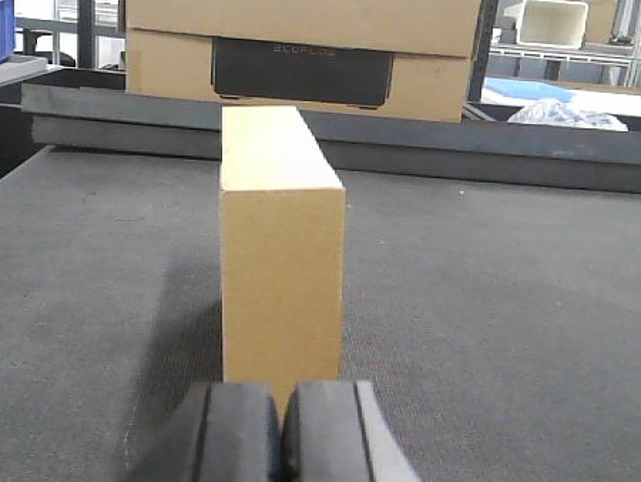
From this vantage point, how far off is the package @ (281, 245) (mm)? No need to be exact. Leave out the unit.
315
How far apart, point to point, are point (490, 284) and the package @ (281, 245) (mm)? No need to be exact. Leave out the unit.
378
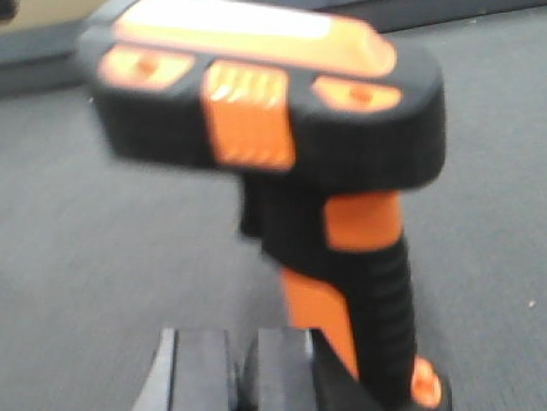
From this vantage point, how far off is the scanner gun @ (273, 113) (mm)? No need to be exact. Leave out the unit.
169
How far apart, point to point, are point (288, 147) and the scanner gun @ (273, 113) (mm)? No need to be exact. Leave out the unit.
11
